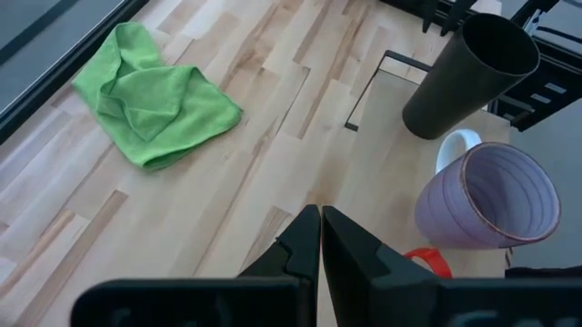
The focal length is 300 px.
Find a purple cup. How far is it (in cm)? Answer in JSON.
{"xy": [510, 195], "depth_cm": 27.8}
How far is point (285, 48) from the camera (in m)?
0.592
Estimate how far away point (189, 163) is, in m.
0.468
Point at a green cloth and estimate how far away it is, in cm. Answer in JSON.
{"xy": [160, 109], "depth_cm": 47.9}
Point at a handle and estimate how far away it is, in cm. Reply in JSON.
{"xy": [466, 135], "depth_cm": 27.8}
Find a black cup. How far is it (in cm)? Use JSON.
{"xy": [474, 62], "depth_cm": 25.2}
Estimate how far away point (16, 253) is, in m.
0.386
